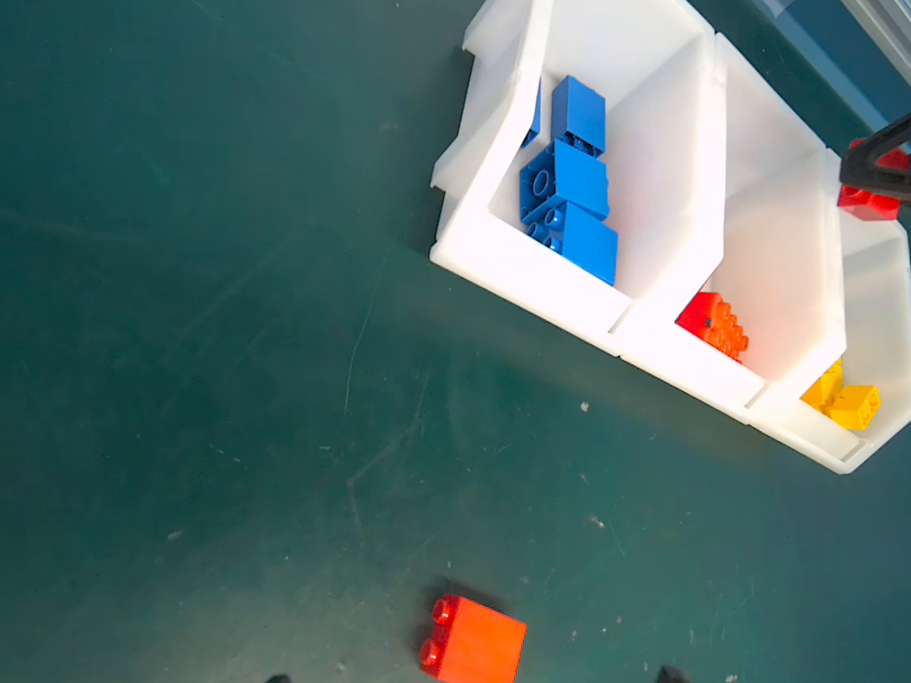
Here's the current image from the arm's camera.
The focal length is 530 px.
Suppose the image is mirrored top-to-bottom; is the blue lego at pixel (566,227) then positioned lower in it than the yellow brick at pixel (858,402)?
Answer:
Yes
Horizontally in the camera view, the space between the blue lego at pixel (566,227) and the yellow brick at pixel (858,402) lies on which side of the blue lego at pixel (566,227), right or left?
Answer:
Right
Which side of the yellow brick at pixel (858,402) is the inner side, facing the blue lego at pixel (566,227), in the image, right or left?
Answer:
Left
